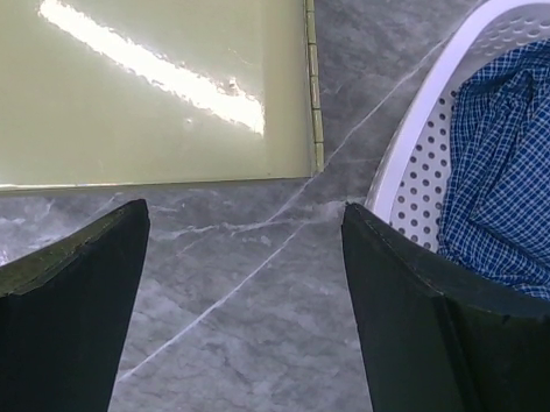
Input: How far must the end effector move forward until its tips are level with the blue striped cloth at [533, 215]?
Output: It's 9 centimeters.
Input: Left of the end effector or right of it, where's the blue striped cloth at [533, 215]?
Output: Looks like right.
